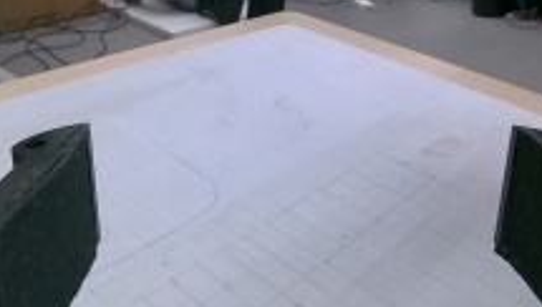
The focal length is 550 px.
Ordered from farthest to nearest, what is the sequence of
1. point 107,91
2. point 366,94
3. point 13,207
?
point 366,94 → point 107,91 → point 13,207

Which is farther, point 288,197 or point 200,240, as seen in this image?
point 288,197

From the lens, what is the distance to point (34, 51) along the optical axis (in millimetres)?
2166

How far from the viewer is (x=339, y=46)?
0.671 m

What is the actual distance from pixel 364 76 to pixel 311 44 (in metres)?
0.104

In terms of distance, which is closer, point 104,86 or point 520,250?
point 520,250

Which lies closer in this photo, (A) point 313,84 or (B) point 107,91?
(B) point 107,91

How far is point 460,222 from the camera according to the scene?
38.5cm

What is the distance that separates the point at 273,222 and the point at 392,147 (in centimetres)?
15.0

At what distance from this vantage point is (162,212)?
0.360m

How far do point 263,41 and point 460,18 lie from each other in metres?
2.807

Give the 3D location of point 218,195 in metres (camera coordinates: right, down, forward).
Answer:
(-0.037, 0.029, 0.382)

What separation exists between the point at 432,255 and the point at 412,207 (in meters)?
0.050

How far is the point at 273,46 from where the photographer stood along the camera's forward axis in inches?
25.41

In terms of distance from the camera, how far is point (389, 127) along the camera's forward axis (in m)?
0.496

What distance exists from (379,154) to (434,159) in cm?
4.6

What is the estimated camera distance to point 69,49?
2.213 metres

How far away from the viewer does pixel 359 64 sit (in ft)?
2.035

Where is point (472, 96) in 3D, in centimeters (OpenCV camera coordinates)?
(20.6, -5.9, 56.8)

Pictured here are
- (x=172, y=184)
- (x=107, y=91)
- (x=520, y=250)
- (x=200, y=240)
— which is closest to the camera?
(x=520, y=250)

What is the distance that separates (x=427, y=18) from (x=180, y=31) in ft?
4.857

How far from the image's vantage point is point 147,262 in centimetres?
32.0

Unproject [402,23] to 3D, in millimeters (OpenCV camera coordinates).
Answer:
(711, -712, 2997)
